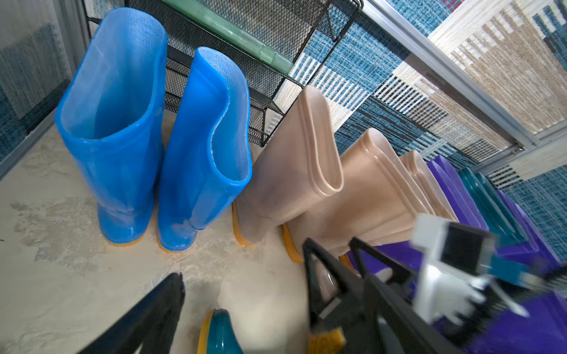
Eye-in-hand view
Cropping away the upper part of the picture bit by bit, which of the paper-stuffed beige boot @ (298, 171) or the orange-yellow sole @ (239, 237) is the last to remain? The orange-yellow sole.
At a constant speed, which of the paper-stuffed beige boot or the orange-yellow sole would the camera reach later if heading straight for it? The orange-yellow sole.
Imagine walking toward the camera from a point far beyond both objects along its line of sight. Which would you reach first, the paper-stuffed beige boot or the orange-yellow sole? The orange-yellow sole.
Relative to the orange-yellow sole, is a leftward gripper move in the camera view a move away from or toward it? Toward.
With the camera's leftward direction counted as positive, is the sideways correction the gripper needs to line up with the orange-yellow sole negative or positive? Positive.
